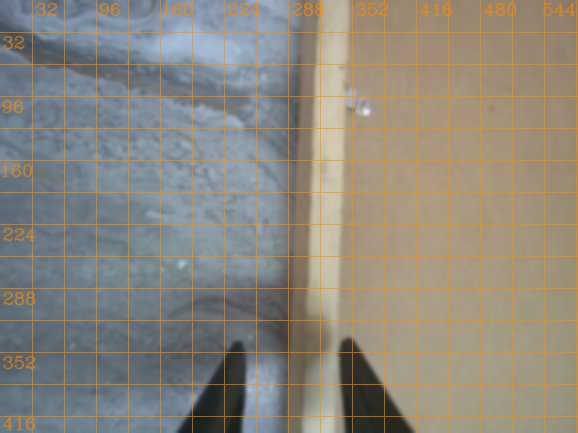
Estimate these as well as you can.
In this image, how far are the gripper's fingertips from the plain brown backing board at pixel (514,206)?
About 14.0 centimeters
